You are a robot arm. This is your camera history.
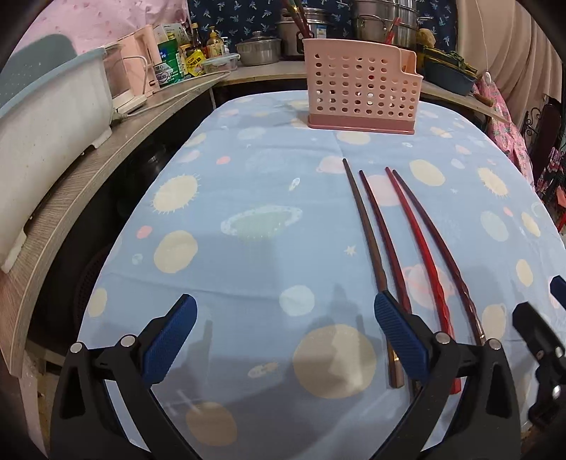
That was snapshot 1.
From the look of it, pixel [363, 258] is 0.16 m from the camera.
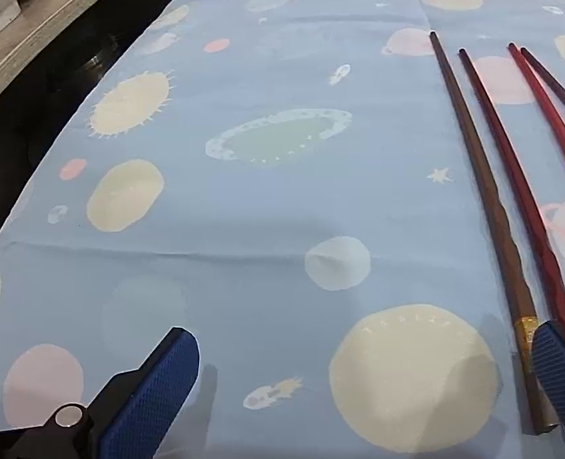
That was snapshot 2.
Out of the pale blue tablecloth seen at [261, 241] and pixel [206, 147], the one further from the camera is pixel [206, 147].
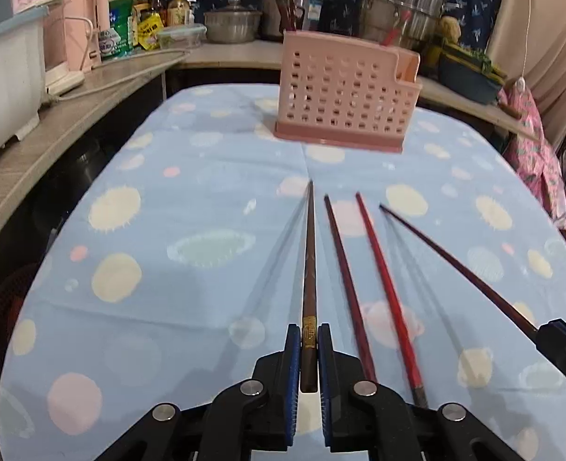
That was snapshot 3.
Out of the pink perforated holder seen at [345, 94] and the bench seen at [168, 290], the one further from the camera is the pink perforated holder.
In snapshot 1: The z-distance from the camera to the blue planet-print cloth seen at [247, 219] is 0.20 m.
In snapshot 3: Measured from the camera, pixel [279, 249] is 0.24 m away.
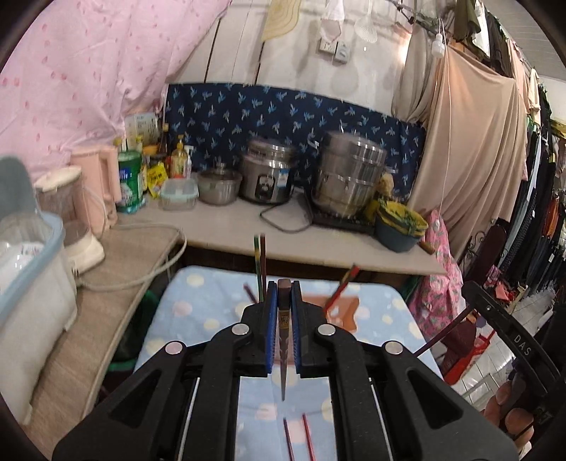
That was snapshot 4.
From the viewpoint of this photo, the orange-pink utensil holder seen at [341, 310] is 0.39 m away.
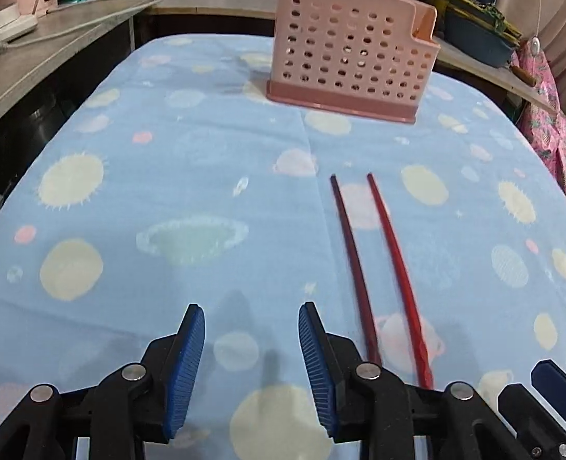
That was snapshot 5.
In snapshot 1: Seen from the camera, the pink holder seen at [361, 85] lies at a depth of 0.25 m.
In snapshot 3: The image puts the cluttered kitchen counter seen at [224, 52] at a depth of 0.66 m.
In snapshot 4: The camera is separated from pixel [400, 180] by 1.03 m.
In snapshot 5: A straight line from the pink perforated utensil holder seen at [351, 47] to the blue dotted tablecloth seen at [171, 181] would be 0.22 m long.
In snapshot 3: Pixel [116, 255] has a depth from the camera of 0.22 m.
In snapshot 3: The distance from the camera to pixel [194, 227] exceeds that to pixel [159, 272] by 0.04 m.
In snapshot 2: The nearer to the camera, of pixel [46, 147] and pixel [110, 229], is pixel [110, 229].
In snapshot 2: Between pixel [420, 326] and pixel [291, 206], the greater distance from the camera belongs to pixel [291, 206].
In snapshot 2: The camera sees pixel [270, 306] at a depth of 0.15 m.
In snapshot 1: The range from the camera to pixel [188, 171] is 0.27 m.
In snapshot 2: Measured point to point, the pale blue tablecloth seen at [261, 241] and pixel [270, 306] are 0.03 m apart.
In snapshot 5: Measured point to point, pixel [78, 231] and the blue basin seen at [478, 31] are 0.91 m apart.
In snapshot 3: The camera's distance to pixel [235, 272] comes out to 0.22 m.
